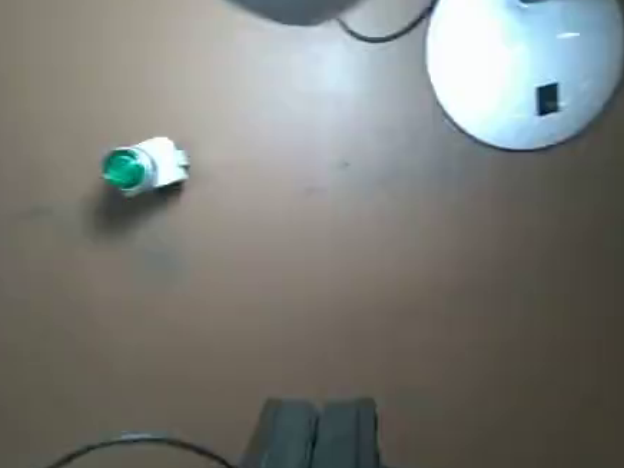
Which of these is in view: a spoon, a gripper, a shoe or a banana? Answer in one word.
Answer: Gripper
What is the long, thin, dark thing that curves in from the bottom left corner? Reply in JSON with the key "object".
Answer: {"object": "cable"}
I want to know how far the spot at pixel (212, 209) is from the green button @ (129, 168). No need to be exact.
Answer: 9 cm
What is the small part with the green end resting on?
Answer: It is resting on a flat brown surface.
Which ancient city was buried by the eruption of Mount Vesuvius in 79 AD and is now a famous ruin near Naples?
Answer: The city was Pompeii.
